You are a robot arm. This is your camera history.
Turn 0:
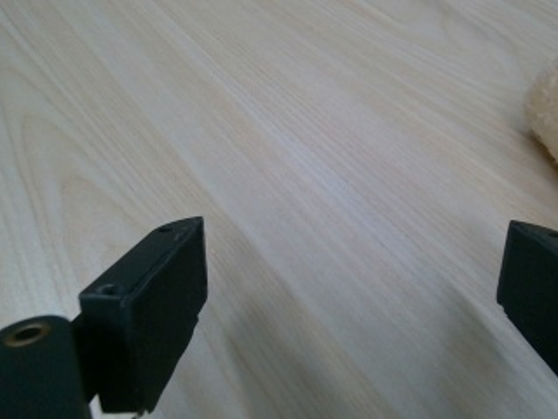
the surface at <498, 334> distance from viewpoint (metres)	0.102
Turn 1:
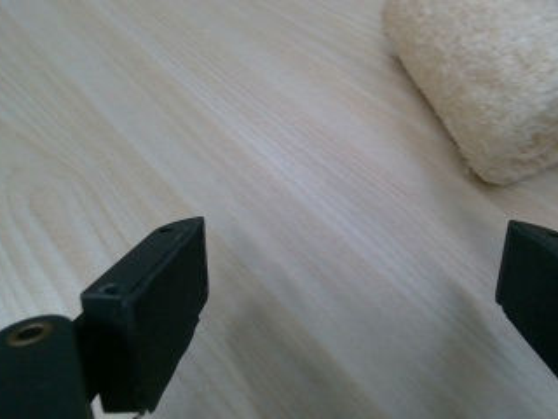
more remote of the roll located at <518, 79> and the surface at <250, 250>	surface at <250, 250>
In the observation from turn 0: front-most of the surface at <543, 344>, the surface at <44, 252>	surface at <543, 344>
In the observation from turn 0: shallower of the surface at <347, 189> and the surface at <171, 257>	surface at <171, 257>
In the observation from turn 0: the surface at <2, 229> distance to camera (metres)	0.136
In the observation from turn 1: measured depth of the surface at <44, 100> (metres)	0.163
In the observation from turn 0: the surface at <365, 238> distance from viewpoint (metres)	0.121
